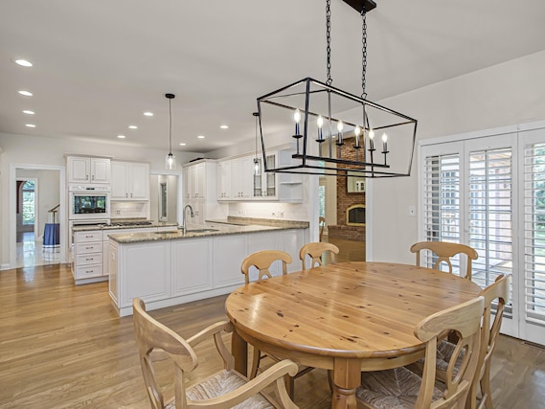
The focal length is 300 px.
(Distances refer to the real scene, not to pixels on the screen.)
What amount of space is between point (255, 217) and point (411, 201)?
11.5ft

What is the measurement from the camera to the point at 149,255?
12.1ft

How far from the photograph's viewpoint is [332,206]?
32.1ft

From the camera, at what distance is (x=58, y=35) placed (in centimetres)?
240

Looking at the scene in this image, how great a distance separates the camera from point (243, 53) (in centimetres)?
278

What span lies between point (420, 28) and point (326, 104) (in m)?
1.95

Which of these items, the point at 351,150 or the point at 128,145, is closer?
the point at 128,145

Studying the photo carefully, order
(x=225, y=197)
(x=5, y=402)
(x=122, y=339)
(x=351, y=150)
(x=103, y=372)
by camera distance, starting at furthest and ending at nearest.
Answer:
(x=351, y=150), (x=225, y=197), (x=122, y=339), (x=103, y=372), (x=5, y=402)

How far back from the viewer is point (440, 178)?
3.46m

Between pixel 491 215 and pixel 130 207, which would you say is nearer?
pixel 491 215

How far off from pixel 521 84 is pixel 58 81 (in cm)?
473

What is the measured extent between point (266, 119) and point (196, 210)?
334 cm

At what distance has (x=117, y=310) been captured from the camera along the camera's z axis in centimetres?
357

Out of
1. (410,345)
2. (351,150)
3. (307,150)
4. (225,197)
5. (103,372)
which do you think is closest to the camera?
(410,345)

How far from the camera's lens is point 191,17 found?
2.23 meters

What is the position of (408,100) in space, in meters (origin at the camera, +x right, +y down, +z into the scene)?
(1.66, -1.28, 3.79)

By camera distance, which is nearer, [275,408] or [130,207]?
[275,408]

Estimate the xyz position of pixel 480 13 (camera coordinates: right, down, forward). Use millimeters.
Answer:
(1512, -1390, 2272)

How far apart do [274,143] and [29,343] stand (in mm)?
4720

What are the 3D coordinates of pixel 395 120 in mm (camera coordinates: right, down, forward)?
(1544, -1065, 3899)

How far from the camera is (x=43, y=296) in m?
4.16

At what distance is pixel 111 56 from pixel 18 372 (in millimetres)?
2771

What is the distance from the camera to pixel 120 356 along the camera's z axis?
101 inches
